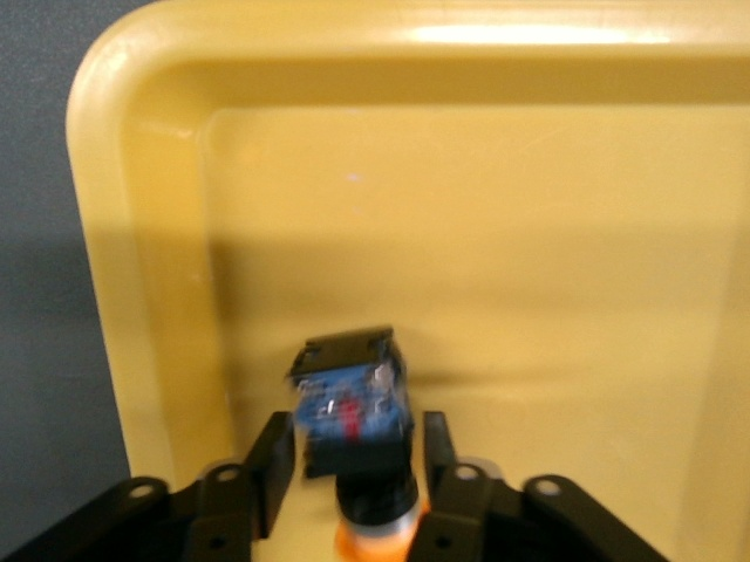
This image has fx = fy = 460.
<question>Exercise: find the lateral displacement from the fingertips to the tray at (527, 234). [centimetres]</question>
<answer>Right: 6.3 cm.</answer>
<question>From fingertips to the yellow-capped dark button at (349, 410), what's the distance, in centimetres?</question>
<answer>Roughly 3.4 cm.</answer>
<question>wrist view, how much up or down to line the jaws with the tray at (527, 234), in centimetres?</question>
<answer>Up: 7.7 cm.</answer>
